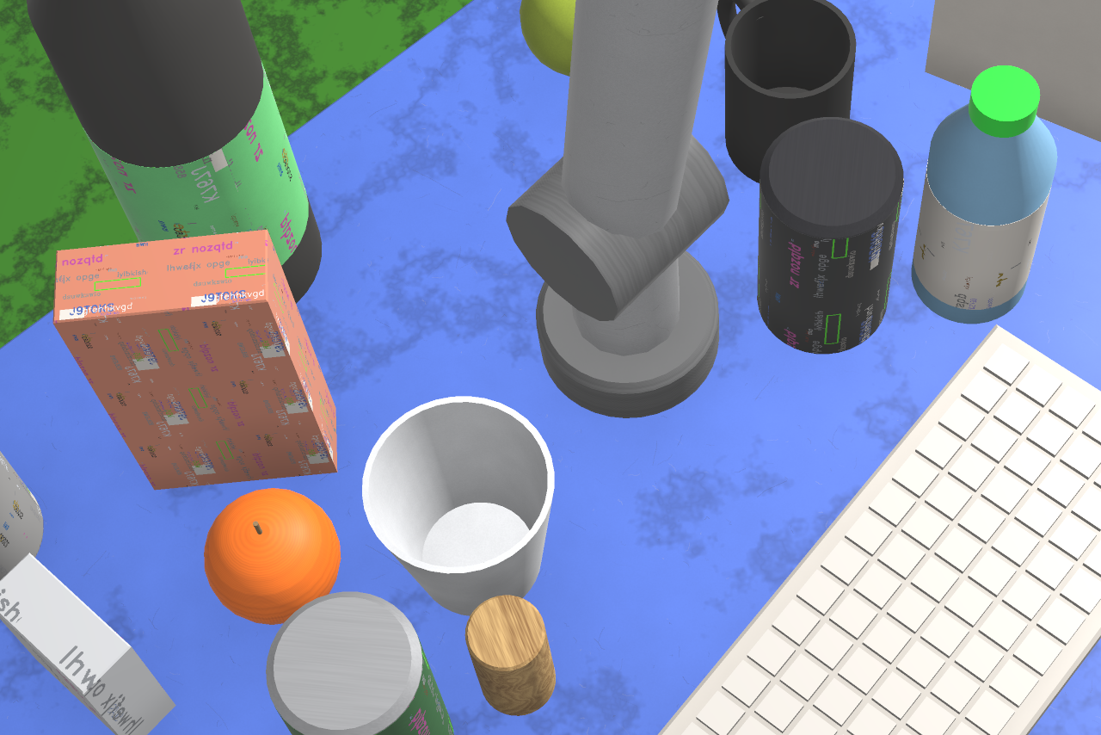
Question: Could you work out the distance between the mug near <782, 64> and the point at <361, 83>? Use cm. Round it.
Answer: 23

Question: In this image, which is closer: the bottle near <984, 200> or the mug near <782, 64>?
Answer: bottle

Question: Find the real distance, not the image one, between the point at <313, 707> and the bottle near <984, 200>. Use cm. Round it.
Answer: 38

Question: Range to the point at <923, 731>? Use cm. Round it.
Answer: 94

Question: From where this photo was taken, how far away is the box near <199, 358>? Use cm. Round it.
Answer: 92

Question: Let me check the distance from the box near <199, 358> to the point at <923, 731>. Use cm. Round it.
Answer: 37

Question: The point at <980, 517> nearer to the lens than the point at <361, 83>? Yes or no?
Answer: Yes

